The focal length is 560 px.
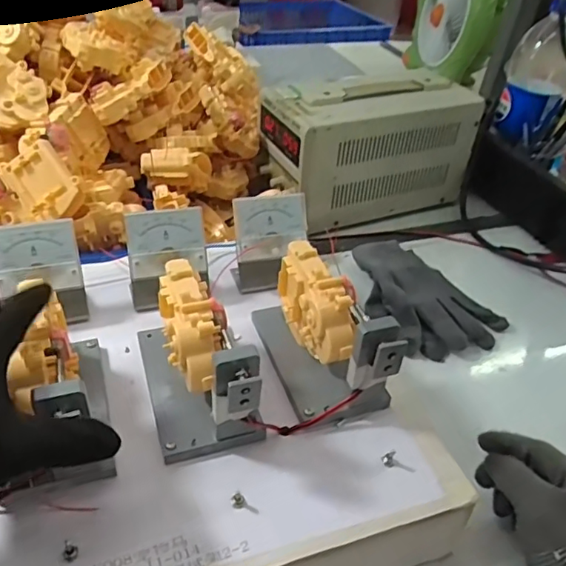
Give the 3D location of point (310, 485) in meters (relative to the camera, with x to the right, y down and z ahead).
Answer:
(0.017, 0.129, 0.355)

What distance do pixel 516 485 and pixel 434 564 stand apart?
3.18 inches

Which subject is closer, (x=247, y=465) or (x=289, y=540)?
(x=289, y=540)

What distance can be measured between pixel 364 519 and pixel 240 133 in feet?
1.615

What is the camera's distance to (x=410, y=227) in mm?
782

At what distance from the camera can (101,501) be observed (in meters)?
0.337

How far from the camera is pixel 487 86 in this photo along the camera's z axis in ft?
2.890

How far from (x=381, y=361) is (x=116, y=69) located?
17.67 inches

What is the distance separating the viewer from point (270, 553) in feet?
1.057

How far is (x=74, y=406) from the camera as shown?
11.85 inches

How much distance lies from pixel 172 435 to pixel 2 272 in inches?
7.39

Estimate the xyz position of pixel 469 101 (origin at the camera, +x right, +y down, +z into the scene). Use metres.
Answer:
(0.236, -0.230, 0.705)

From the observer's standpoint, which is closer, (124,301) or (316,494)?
(316,494)

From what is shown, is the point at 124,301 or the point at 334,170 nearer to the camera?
the point at 124,301

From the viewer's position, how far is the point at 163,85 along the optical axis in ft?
2.010

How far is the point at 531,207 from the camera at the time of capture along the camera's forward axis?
714mm

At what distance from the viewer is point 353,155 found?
26.25 inches

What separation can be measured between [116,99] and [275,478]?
1.363 feet

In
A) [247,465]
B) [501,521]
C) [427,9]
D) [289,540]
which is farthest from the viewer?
[427,9]

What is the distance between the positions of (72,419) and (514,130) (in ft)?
2.318

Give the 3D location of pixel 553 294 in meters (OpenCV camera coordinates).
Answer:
(0.323, 0.014, 0.665)

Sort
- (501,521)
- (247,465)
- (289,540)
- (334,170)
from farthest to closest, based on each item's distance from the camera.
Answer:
(334,170) > (501,521) > (247,465) > (289,540)

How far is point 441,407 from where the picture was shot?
1.714 ft
